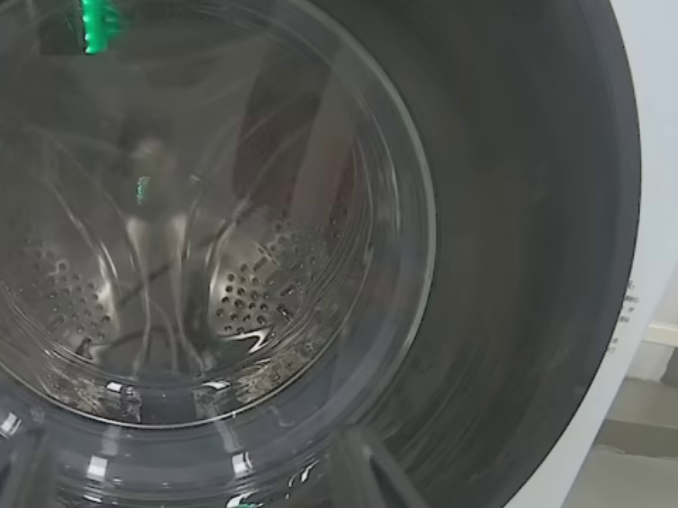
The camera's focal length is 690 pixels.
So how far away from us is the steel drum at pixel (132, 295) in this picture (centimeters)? 43.7 centimeters.
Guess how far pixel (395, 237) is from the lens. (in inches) Approximately 17.3 inches.
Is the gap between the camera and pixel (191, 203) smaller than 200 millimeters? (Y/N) N
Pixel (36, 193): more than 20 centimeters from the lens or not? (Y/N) Y
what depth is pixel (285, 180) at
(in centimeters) Somewhere near 43.3 centimeters.
